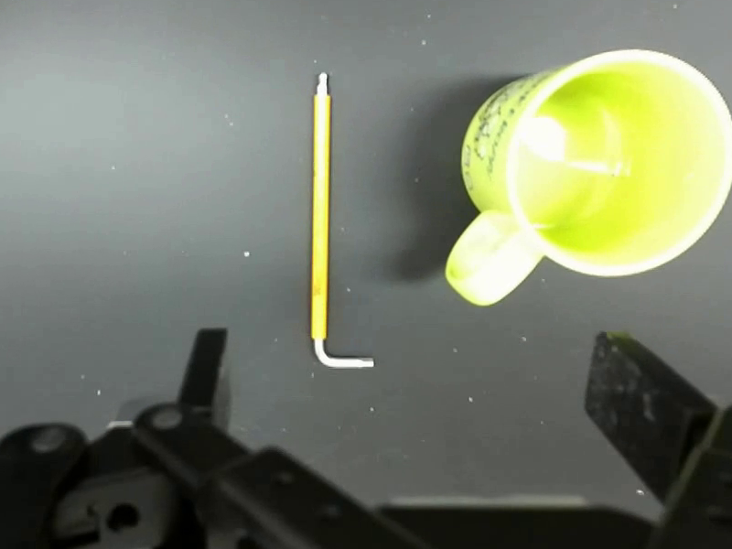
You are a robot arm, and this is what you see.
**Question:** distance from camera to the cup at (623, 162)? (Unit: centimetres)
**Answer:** 34.9

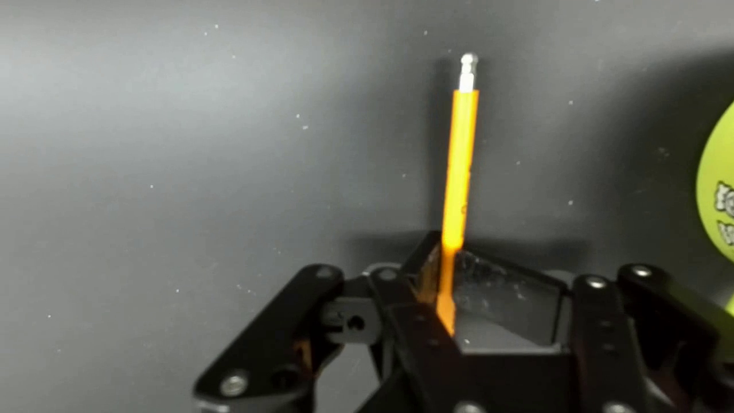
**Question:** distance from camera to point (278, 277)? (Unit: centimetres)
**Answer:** 17.7

